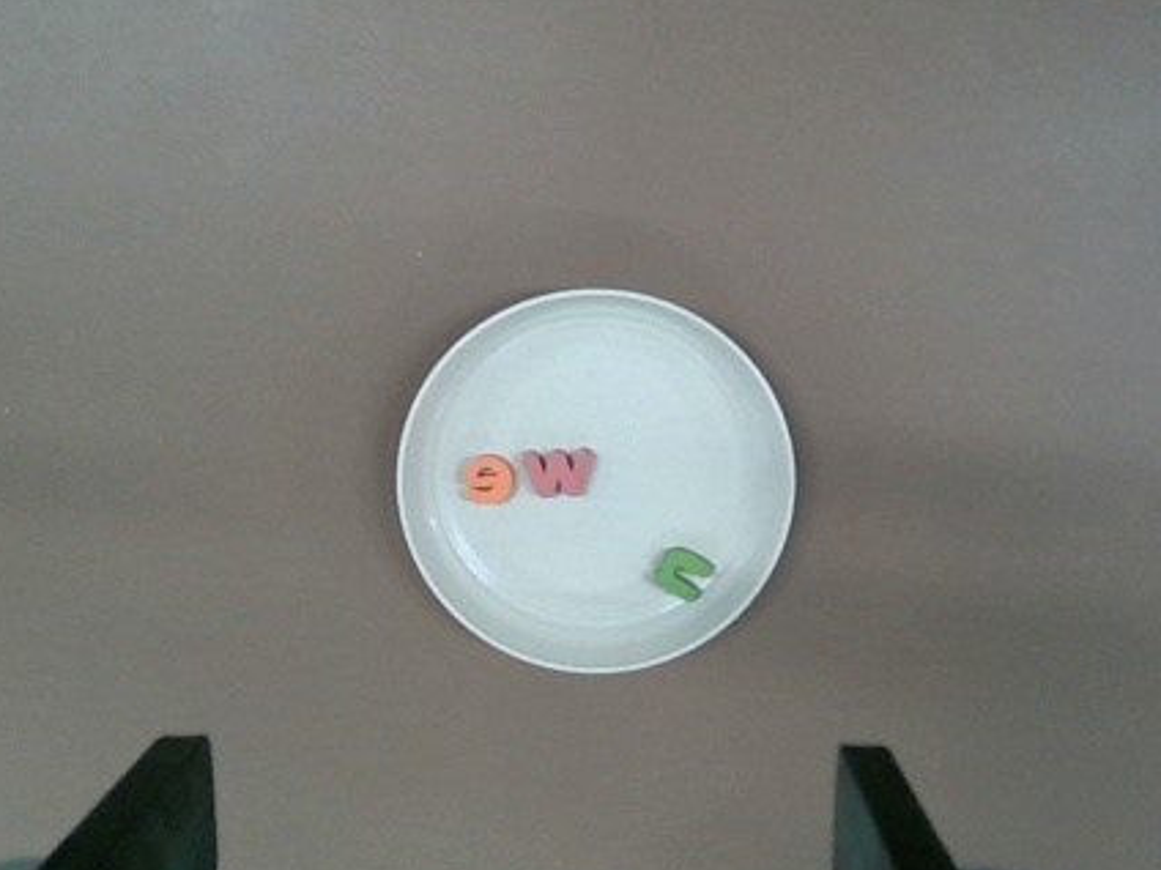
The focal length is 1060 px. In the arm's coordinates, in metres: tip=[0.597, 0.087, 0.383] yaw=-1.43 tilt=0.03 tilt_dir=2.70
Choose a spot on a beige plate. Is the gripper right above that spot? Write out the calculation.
Beige plate: at (598, 365)
Spot straight below the gripper: (589, 391)
Gap right in the picture ≈ 0.005 m
Gap up in the picture ≈ 0.013 m
Picture right, in the arm's axes = (cos(yaw), sin(yaw)) = (cos(-1.43), sin(-1.43)) = (0.140, -0.990)
Picture up, in the arm's axes = (-sin(yaw), cos(yaw)) = (0.990, 0.140)
Move = gap right × picture right + gap up × picture up = 0.005 × (0.140, -0.990) + 0.013 × (0.990, 0.140) = (0.014, -0.003) m
Target = tip + move = (0.597, 0.087) + (0.014, -0.003) = (0.611, 0.084) m
Distance to move = √(0.014² + (-0.003)²) = 0.014 m
Lined up (within 0.02 m)? 0.014 < 0.02, so yes
